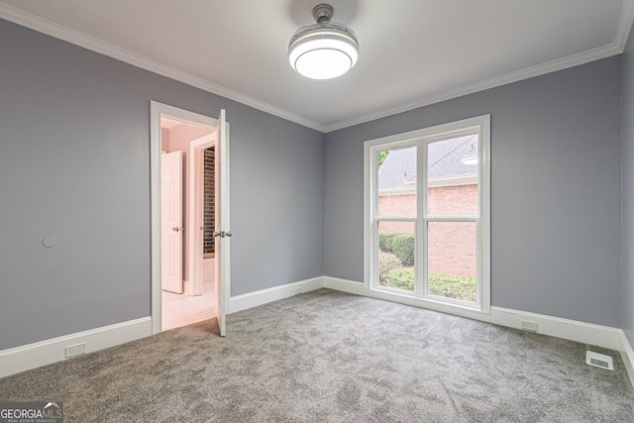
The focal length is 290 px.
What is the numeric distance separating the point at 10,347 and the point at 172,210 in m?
2.75

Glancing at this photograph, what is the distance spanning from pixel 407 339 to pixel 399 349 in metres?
0.24

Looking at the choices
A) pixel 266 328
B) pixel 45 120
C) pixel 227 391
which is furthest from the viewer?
pixel 266 328

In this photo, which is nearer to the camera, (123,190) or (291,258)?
(123,190)

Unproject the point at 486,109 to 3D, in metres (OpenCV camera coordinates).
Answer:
(1.83, -1.10, 3.15)

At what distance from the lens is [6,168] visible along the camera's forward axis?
207cm

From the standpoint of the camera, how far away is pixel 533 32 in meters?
2.29

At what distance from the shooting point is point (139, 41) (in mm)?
2436

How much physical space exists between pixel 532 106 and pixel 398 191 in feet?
5.46

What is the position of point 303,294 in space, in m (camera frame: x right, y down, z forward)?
(-0.19, 1.19, 4.18)

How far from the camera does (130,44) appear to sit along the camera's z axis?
248cm

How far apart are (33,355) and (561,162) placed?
4.63 metres

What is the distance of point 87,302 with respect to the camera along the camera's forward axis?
2416 millimetres

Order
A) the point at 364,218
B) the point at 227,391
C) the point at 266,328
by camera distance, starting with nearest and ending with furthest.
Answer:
1. the point at 227,391
2. the point at 266,328
3. the point at 364,218

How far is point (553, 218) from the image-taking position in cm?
274

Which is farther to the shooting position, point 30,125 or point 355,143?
point 355,143

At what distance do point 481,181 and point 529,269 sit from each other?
99 centimetres

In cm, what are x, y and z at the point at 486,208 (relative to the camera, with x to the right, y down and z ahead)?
(182, -3, 313)

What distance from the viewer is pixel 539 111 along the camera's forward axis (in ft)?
9.29

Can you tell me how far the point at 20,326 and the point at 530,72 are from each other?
4797 millimetres

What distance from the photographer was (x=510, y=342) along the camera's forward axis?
2623 millimetres

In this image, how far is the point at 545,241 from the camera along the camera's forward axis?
2.79 m

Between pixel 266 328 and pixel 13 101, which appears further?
pixel 266 328
